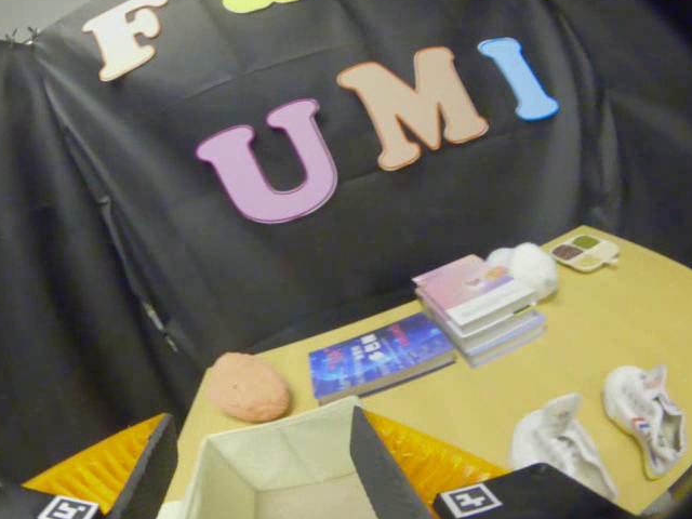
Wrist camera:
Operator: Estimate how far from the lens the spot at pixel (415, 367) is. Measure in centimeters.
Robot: The camera is 58.9 cm from the spot at pixel (415, 367).
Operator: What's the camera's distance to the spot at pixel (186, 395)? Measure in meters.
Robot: Roughly 0.892 m.
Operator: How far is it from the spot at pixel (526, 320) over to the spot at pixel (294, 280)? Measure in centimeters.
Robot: About 59.2 cm.
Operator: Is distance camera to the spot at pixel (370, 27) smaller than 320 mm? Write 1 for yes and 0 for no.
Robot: 0
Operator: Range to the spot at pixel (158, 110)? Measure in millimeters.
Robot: I'd estimate 773 mm.
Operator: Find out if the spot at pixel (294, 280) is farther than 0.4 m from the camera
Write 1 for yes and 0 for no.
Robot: 1
